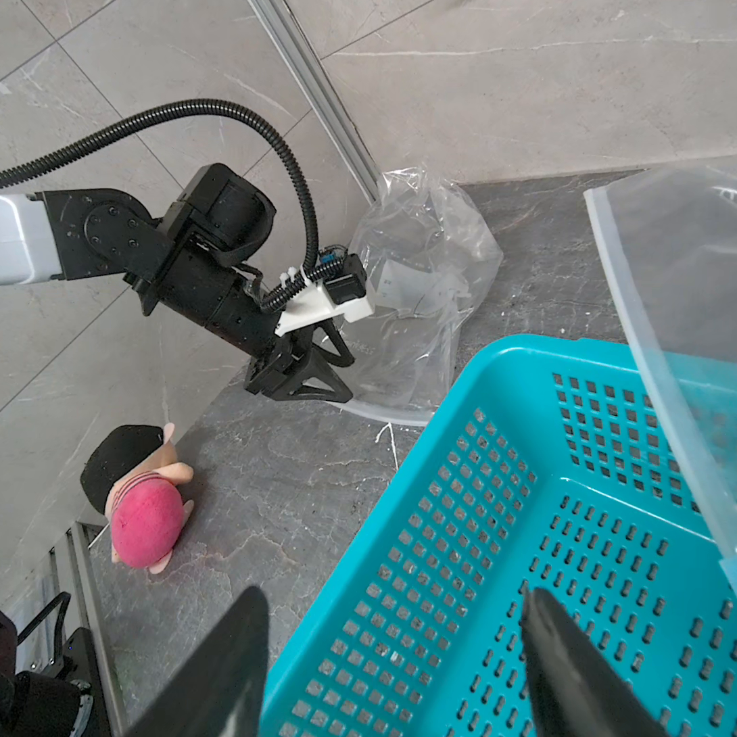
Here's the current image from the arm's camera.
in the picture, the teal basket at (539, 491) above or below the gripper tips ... above
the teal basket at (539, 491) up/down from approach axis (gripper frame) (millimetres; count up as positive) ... -144
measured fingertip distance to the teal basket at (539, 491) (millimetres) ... 256
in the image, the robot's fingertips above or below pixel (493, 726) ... above
